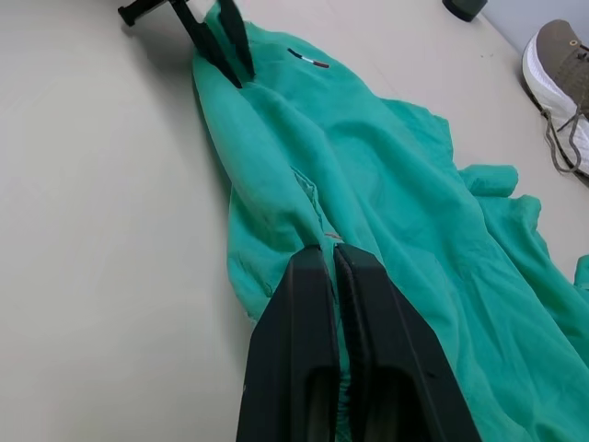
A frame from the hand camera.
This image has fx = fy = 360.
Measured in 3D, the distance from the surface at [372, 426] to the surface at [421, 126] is 12.3 in.
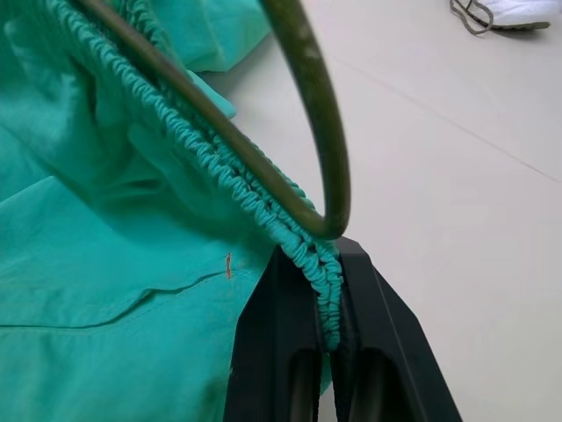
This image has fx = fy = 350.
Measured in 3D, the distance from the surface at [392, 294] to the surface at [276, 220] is 1.1 in.
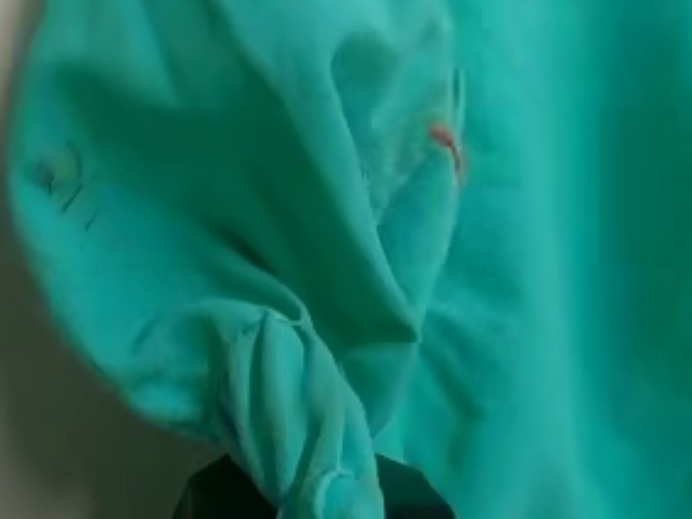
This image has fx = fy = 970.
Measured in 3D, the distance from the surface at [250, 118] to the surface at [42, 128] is 0.8 in.
